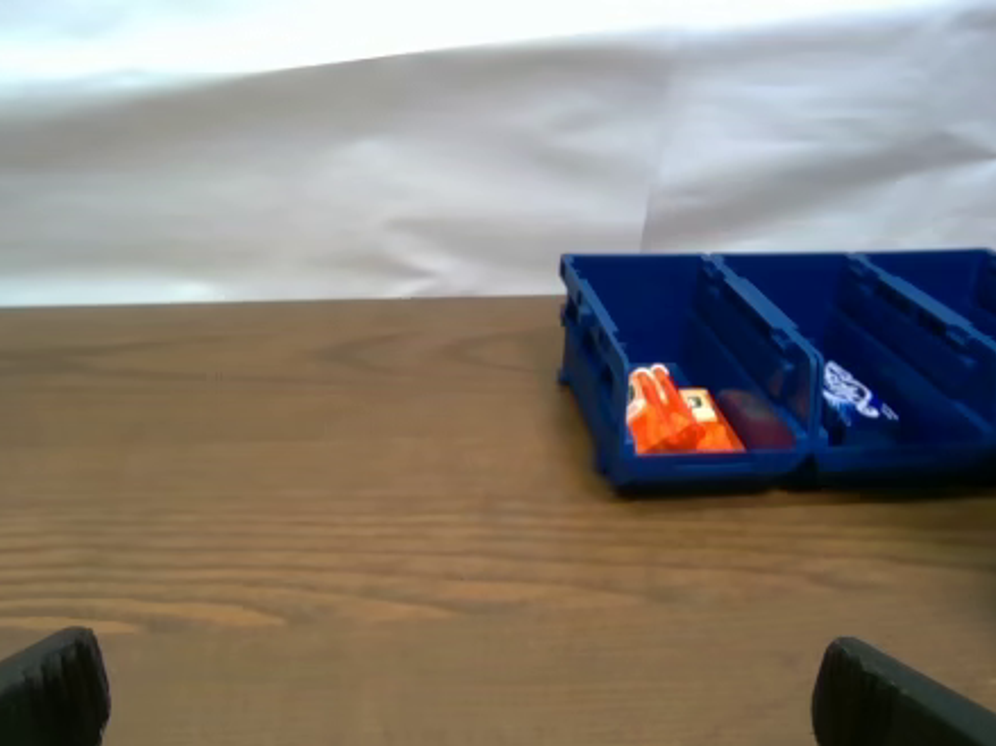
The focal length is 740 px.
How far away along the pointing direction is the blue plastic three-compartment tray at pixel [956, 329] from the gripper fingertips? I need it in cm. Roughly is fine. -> 31 centimeters.
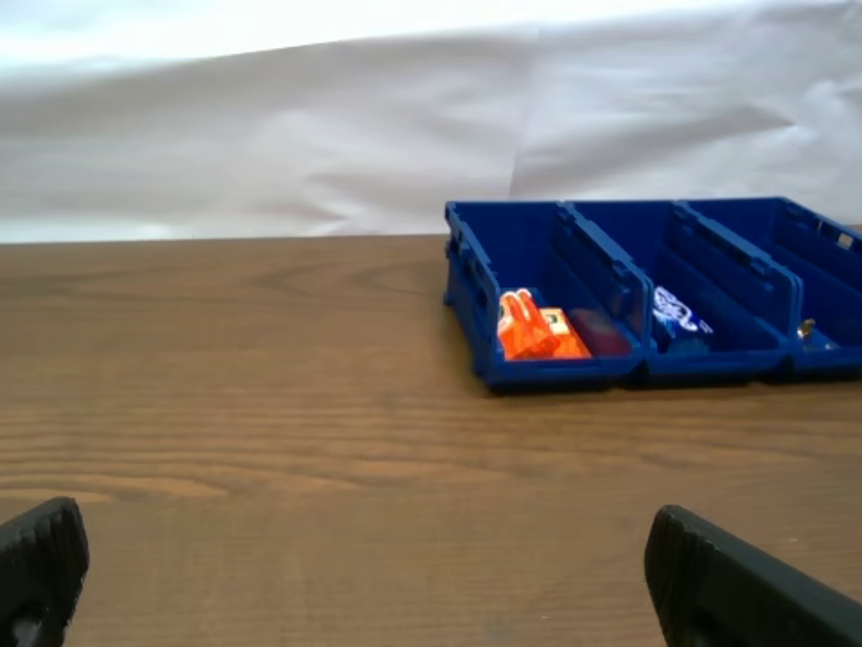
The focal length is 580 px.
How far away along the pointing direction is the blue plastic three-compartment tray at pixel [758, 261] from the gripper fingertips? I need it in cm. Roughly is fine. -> 31 centimeters.
